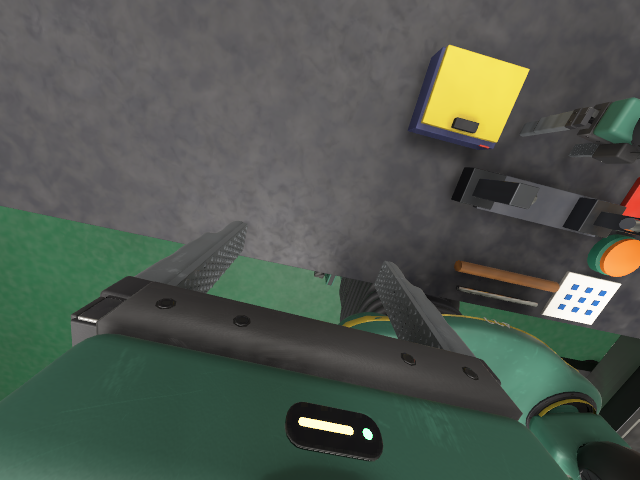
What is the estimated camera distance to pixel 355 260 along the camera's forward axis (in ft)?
1.861

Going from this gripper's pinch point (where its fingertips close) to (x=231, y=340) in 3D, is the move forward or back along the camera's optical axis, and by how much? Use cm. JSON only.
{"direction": "back", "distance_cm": 12.8}

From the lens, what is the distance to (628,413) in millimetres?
646

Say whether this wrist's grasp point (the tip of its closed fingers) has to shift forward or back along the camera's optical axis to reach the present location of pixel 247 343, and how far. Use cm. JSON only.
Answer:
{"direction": "back", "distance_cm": 12.7}

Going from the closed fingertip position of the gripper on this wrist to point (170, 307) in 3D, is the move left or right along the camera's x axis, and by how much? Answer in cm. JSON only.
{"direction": "left", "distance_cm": 3.5}

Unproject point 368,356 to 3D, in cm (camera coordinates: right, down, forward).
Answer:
(1.4, 3.3, 6.6)

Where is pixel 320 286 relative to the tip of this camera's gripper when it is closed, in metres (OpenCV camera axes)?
(0.008, 0.306, 1.393)

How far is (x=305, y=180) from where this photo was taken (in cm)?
50.4

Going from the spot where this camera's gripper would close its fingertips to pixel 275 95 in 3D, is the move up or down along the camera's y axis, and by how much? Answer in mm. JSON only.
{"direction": "up", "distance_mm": 296}

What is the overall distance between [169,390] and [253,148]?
0.504m

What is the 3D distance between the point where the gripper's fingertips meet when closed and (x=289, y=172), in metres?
0.356

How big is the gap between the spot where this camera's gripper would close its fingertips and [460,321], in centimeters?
36.9

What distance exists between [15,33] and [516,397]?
3.770 feet

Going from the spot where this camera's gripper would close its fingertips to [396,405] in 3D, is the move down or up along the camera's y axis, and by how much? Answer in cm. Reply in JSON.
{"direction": "down", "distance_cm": 2.5}

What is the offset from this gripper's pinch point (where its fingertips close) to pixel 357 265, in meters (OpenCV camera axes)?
(0.098, 0.051, 0.386)

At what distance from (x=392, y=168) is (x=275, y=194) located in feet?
0.859

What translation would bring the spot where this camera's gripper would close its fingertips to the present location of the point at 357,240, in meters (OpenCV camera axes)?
(0.095, -0.011, 0.365)

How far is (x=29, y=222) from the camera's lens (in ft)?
4.650

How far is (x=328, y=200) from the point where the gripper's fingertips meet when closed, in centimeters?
35.0

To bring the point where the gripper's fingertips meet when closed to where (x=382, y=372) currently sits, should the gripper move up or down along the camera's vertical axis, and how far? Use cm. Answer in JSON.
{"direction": "down", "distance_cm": 2.3}
